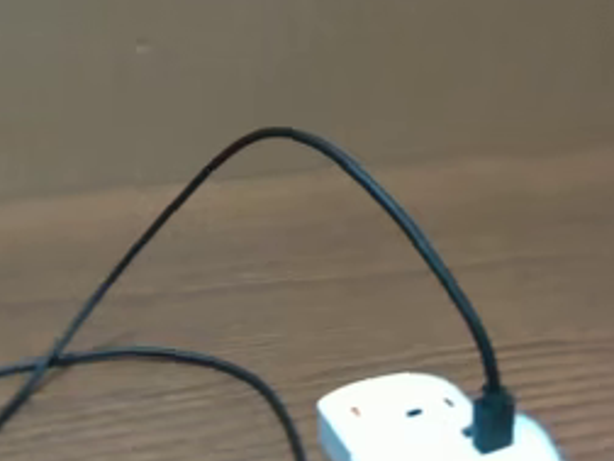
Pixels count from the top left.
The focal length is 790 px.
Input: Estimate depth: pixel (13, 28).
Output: 56.2 centimetres
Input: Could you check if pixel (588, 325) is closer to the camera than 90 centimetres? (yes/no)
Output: yes
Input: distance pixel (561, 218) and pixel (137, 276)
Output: 29.6 centimetres
